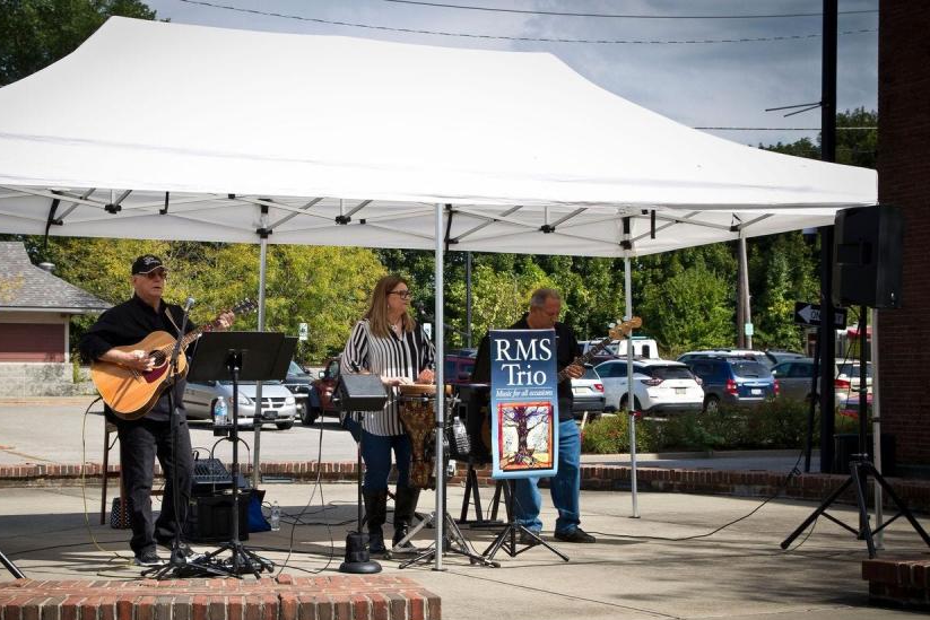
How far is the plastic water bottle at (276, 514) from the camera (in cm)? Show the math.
Endpoints: (275, 500), (274, 531)
Physical span ≈ 25.7 cm
Span in pixels = √((275 − 274)² + (531 − 500)²) = 31 px
Focal length ≈ 1230 px
Depth = focal length × physical span ÷ span in pixels = 1230 × 25.7 ÷ 31 = 1019.7 cm
